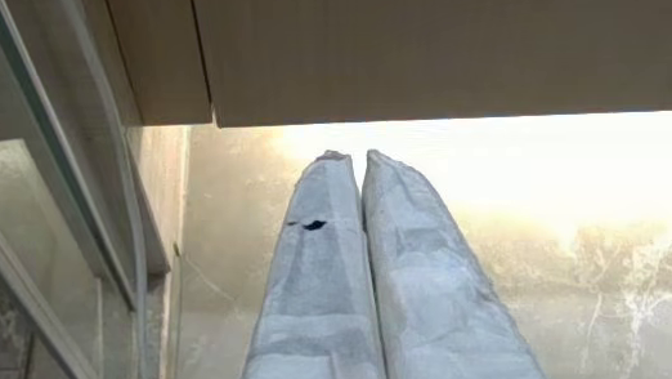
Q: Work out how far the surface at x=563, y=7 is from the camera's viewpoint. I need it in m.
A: 0.564 meters
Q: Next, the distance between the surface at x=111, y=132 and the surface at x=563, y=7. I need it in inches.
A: 12.4 inches
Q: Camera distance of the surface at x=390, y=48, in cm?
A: 58.4 centimeters
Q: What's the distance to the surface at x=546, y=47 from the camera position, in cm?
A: 59.3 centimeters
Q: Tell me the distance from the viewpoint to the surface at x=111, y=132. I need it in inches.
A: 22.3 inches
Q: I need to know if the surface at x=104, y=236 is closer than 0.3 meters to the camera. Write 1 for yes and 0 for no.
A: 0
